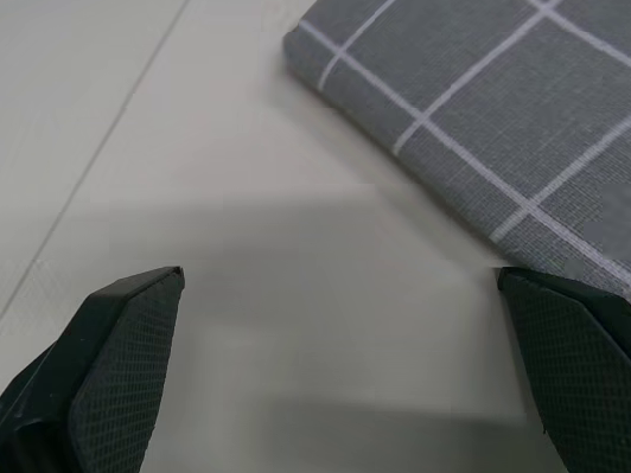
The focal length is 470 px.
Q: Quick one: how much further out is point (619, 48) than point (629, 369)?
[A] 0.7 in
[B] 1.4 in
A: [B] 1.4 in
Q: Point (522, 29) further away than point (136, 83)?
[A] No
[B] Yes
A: [A] No
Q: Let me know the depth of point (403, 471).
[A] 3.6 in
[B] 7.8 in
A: [A] 3.6 in
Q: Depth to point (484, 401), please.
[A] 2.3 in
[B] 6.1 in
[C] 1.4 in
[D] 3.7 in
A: [D] 3.7 in
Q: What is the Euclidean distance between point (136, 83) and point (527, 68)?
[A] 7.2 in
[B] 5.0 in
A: [B] 5.0 in
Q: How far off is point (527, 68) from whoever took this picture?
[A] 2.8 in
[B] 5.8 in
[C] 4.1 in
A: [C] 4.1 in
